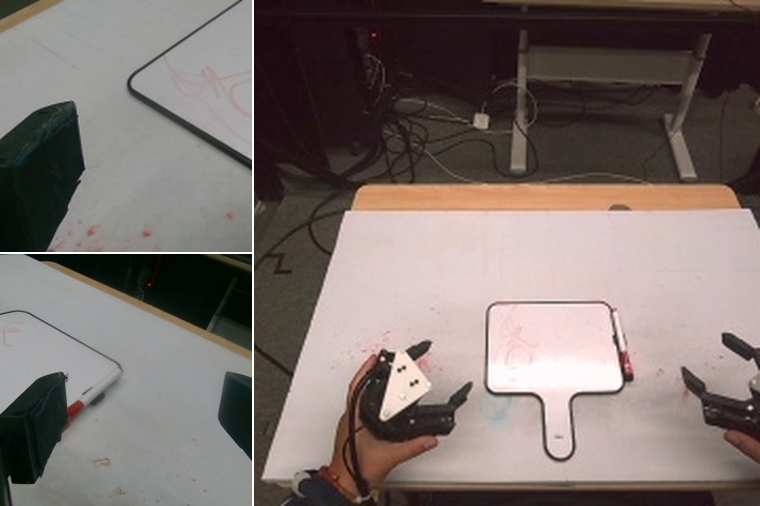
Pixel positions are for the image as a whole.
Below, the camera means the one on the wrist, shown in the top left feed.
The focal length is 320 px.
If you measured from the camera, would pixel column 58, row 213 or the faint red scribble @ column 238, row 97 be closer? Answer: Pixel column 58, row 213.
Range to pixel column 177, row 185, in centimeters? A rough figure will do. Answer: About 18 cm.
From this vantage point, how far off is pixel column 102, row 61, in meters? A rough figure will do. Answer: About 0.31 m.
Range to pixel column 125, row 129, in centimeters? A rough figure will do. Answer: About 23 cm.
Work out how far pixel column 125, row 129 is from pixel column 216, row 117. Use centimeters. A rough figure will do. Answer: About 7 cm.
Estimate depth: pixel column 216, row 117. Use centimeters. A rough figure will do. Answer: About 20 cm.
